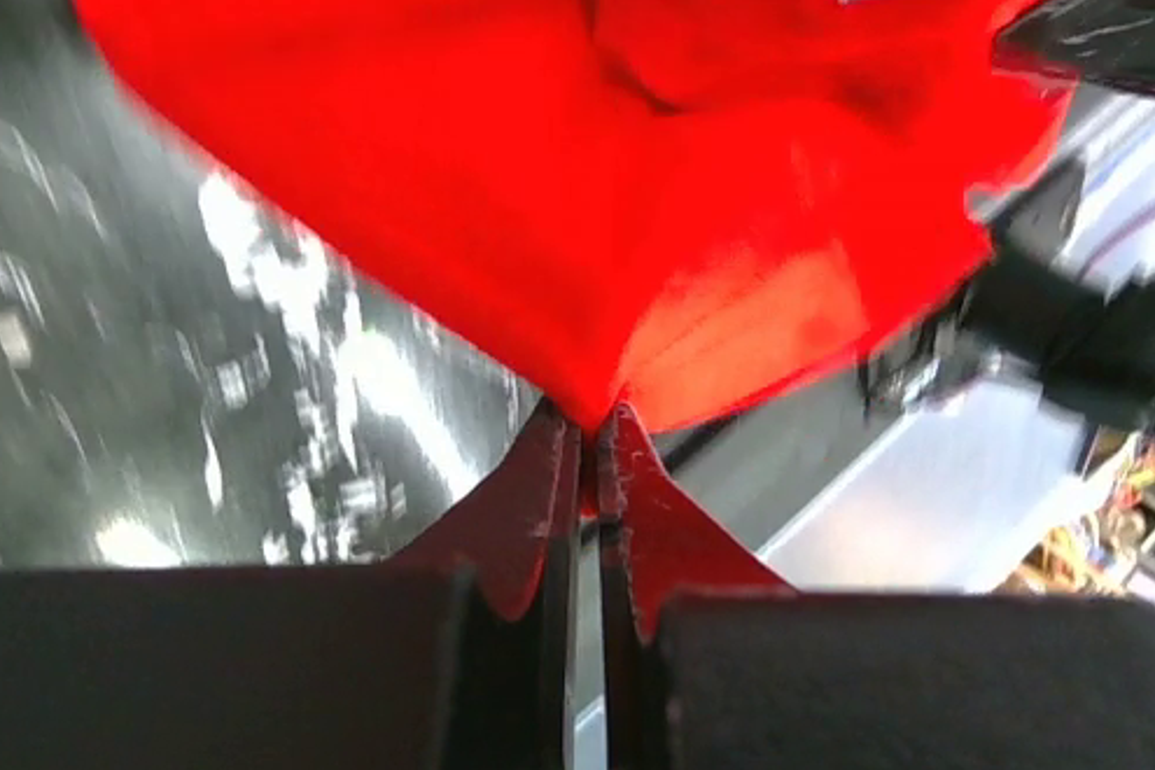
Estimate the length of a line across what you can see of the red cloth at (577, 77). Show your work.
Physical size ~ 22.5 cm
Edge pixels: (122, 77), (997, 77)
Size in pixels = 997 - 122 = 875 px
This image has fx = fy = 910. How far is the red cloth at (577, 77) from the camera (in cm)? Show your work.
Distance = focal length * physical size / size in pixels = 910 * 22.5 / 875 = 23.4 cm
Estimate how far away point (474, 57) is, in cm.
24.0
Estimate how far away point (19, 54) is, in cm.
18.7
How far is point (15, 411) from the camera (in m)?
0.222
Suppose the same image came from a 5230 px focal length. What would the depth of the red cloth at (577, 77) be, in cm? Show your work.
Distance = focal length * physical size / size in pixels = 5230 * 22.5 / 875 = 134.5 cm
